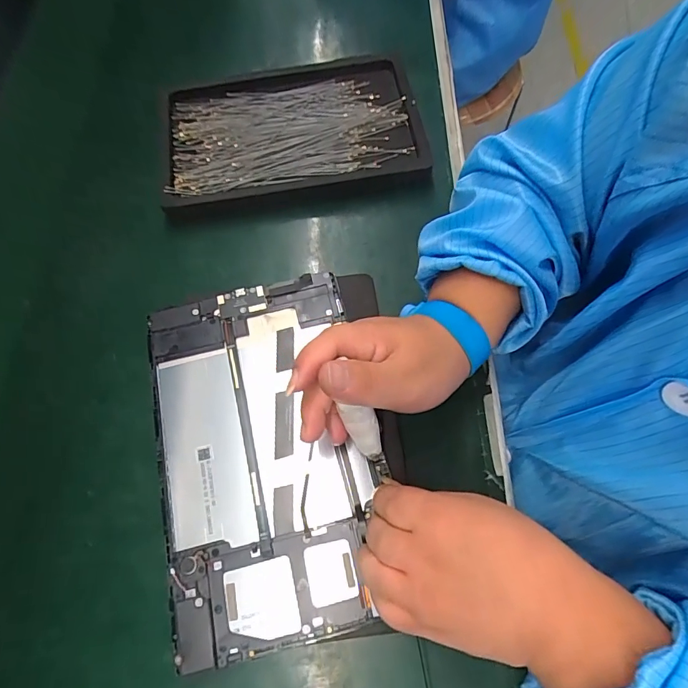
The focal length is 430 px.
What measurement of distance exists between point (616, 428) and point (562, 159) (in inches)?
6.27

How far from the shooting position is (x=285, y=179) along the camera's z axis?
406mm

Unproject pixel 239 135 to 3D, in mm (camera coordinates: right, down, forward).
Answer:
(-103, -205, 425)

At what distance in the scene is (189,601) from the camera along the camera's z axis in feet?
0.857

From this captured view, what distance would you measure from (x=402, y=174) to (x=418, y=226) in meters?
0.048

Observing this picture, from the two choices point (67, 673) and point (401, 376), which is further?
point (67, 673)

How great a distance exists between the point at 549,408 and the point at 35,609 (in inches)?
14.79

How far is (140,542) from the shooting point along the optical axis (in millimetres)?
303

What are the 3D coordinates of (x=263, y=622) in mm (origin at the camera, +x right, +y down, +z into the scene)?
(-48, 167, 258)

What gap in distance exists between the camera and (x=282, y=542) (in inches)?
10.74

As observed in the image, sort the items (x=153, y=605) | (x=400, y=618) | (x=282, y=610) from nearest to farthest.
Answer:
1. (x=400, y=618)
2. (x=282, y=610)
3. (x=153, y=605)

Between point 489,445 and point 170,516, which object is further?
point 489,445

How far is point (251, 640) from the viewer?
0.833 feet

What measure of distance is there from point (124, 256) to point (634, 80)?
39.0cm

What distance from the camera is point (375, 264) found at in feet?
1.272

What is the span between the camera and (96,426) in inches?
13.15

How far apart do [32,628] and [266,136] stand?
43.6cm

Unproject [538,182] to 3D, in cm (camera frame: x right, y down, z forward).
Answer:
(11.8, -9.8, 26.1)

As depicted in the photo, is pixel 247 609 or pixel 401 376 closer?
pixel 401 376

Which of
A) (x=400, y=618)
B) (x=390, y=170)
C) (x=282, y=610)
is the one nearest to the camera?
(x=400, y=618)

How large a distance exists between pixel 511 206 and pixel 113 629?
0.373 meters

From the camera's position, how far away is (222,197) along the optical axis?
1.293 ft

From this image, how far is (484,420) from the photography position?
0.323 m
